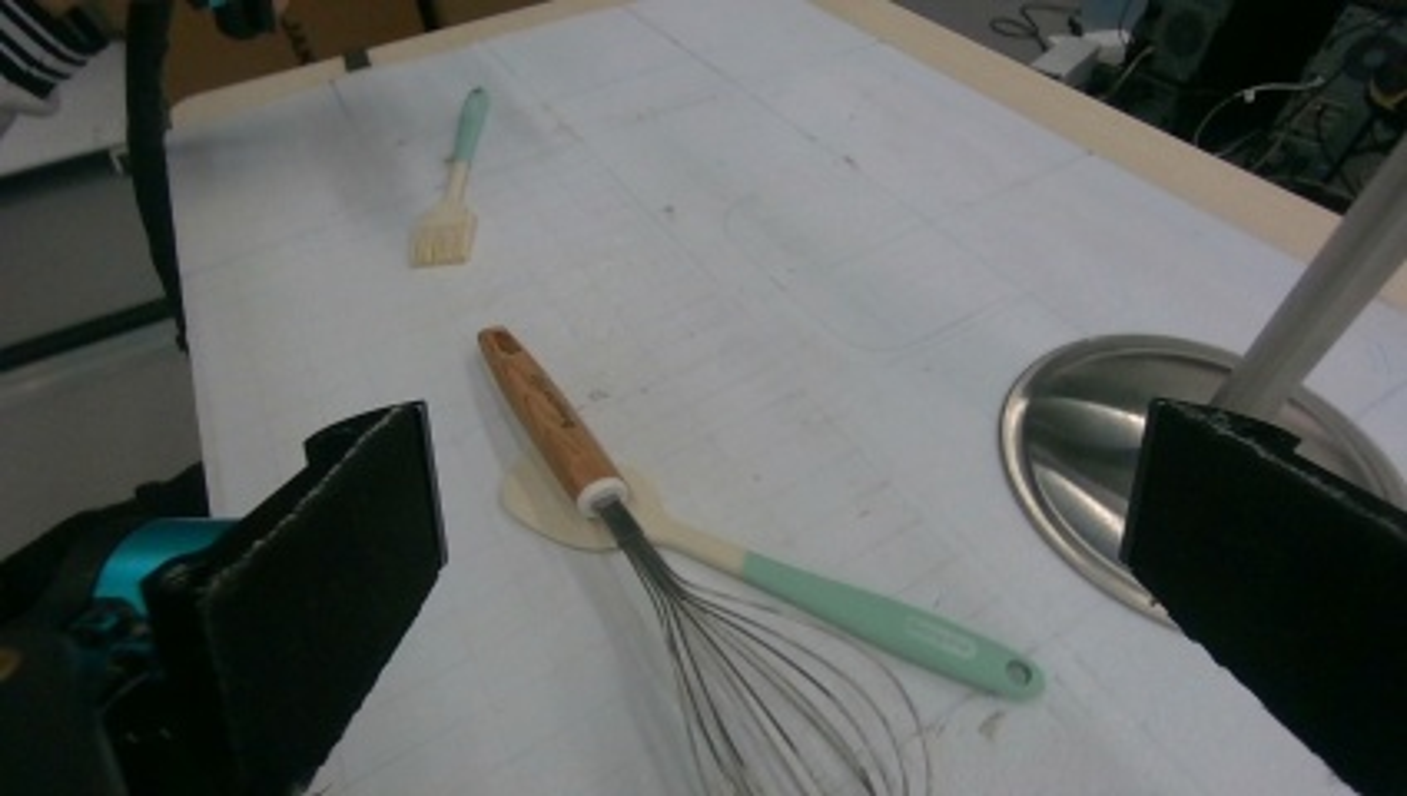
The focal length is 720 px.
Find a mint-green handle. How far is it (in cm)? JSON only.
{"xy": [900, 628], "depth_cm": 24.1}
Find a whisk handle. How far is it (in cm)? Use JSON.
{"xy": [579, 462], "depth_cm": 27.2}
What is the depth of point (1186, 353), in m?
0.32
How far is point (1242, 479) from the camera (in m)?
0.07
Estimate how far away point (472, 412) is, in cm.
32.4
